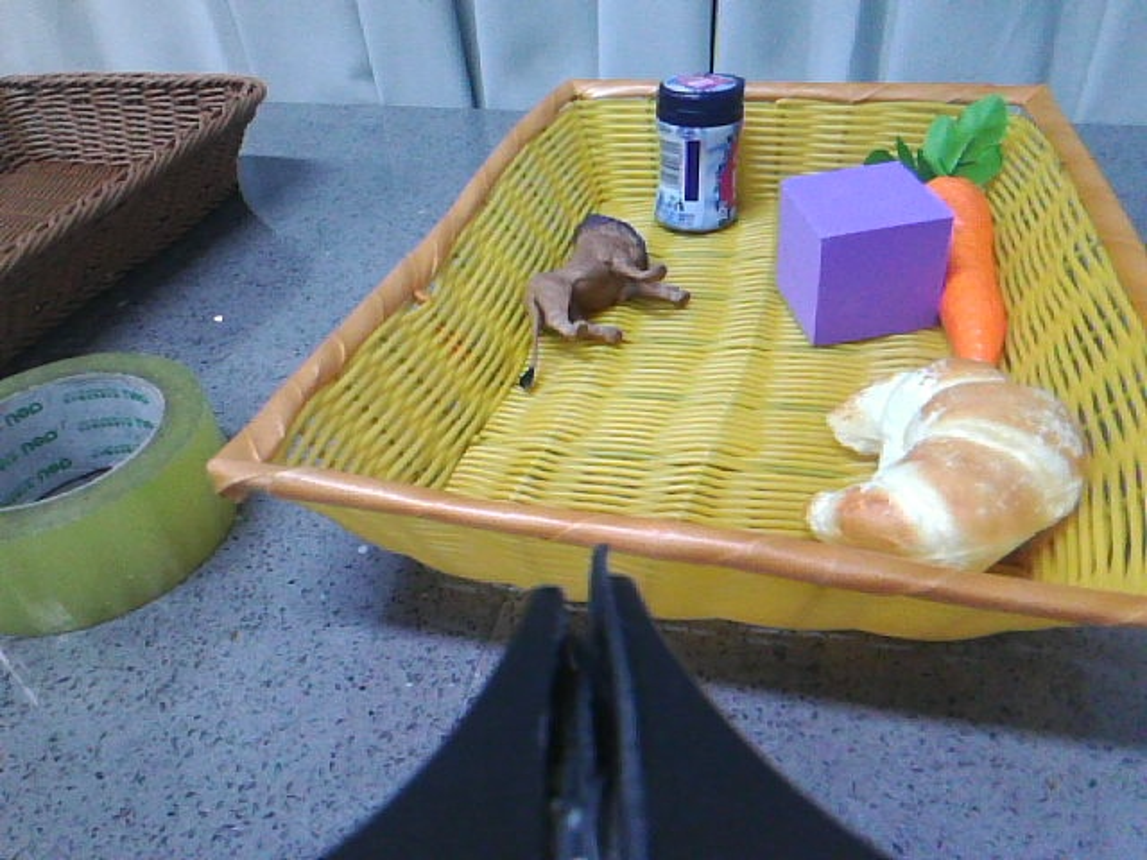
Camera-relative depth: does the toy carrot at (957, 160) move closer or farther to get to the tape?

Closer.

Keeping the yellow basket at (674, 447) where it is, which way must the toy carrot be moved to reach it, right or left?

Left.

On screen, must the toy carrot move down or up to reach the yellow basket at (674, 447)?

Down.

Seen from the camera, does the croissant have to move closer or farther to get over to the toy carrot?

Farther.

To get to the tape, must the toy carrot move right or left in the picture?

Left.

